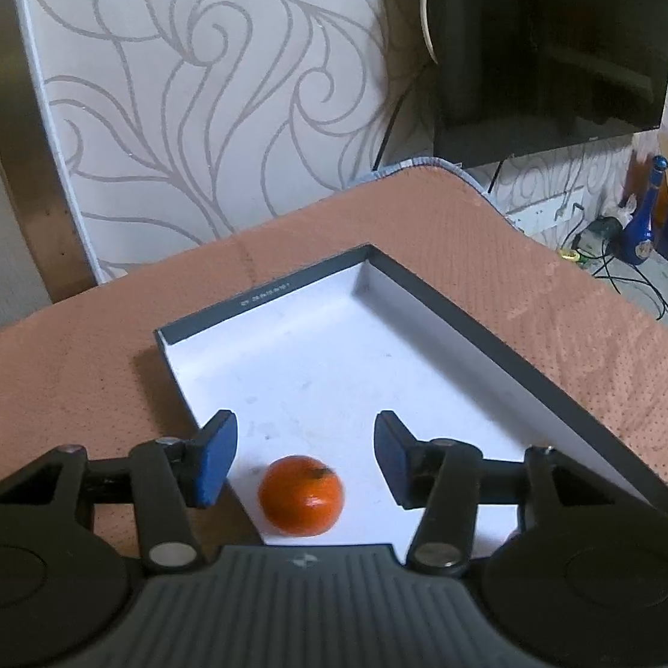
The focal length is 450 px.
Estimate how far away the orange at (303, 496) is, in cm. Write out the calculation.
Actual span ≈ 4.1 cm
Opposite edges: (256, 496), (345, 496)
Apparent span = 345 − 256 = 89 px
Depth = focal length × actual span ÷ apparent span = 450 × 4.1 ÷ 89 = 20.7 cm
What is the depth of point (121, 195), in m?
0.46
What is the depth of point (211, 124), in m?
0.47
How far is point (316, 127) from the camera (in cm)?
53.7
